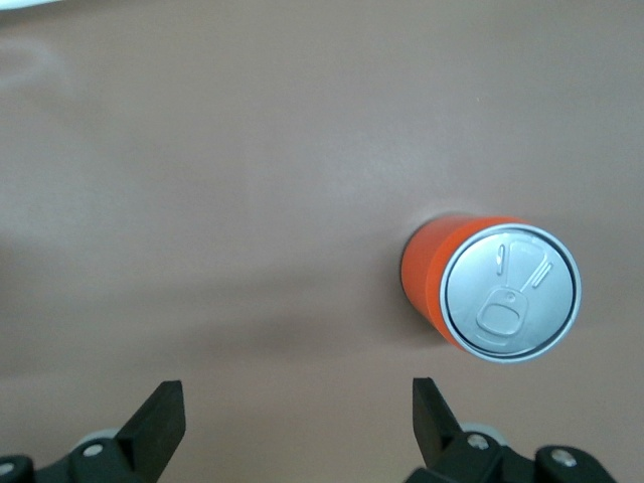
Depth comparison between the spot at pixel x=40, y=339 and the spot at pixel x=432, y=445: which is farther? Tell me briefly. The spot at pixel x=40, y=339 is further away.
what is distance of the spot at pixel x=590, y=351 to the camera
Tell me briefly. About 66.4 centimeters.
Work out how far the spot at pixel x=194, y=34 is from the camera's viewpoint. Tell me briefly. Approximately 63.1 centimeters.
The spot at pixel x=317, y=293 — depth? Tell me briefly. 66.5 centimeters from the camera.
From where this photo was taken, how far away is the spot at pixel x=524, y=64? Tell me briefly. Looks like 62.5 centimeters.
Tell me how far into the scene the spot at pixel x=122, y=22 sits, measured from the camera. Tell me briefly. Maybe 63.1 centimeters.
